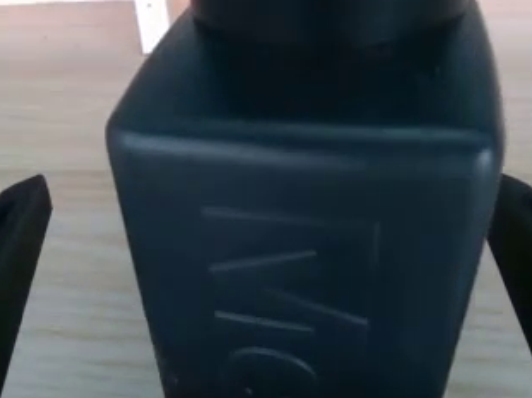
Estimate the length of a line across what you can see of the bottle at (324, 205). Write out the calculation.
True span: about 3.5 cm
Opposite edges: (120, 205), (491, 205)
Apparent span = 491 - 120 = 371 px
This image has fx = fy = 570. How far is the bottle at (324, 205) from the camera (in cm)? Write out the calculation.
Depth = focal length * true span / apparent span = 570 * 3.5 / 371 = 5.4 cm
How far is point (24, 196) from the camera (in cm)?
11.2
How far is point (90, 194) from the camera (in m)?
0.220
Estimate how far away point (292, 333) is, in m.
0.063
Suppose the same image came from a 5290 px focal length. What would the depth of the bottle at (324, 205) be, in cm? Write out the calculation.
Depth = focal length * true span / apparent span = 5290 * 3.5 / 371 = 49.9 cm
